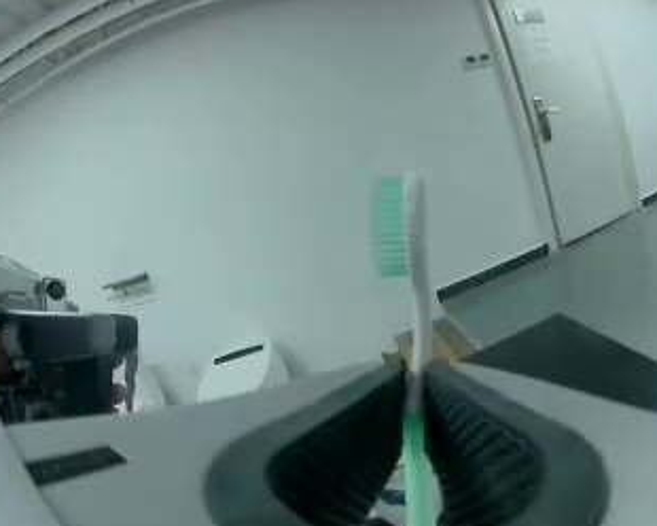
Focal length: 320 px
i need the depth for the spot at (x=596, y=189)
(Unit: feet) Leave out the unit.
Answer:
6.2
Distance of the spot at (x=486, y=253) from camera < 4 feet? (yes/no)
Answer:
No.
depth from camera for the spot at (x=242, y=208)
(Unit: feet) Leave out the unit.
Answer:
6.3
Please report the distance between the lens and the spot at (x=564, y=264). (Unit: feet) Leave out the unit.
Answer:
5.8
